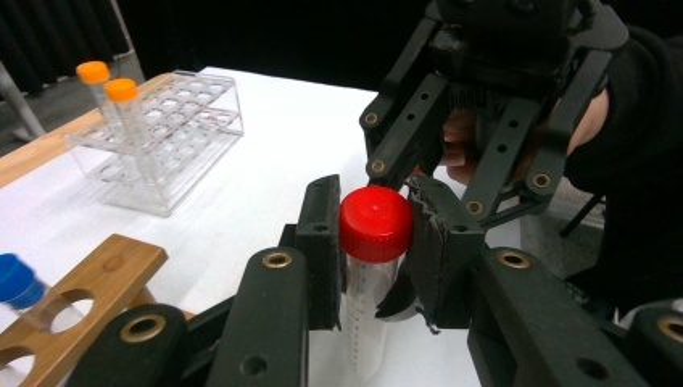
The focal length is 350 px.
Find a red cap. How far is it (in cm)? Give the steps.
Location: (376, 213)
Endpoints: (376, 187), (376, 262)
Size in the image = 262 − 187 = 75 px
True size ≈ 2.1 cm
Distance from the camera = focal length × true size / size in the image = 350 × 2.1 / 75 = 9.8 cm
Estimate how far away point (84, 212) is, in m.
0.331
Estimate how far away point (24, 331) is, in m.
0.151
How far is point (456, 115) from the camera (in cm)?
17.8
